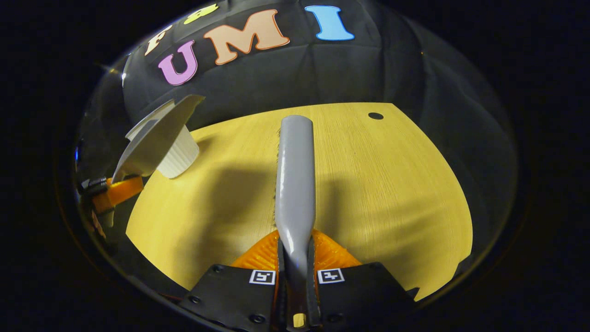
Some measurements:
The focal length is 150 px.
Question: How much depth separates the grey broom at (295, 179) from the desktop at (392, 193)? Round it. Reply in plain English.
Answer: 0.09 m more distance.

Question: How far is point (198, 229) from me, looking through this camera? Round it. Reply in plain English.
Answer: Approximately 0.23 m.

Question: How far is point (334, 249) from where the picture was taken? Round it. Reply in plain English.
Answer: Its depth is about 0.10 m.

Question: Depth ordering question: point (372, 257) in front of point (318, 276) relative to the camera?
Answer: no

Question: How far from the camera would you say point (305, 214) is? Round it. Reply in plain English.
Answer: It's about 0.11 m away.

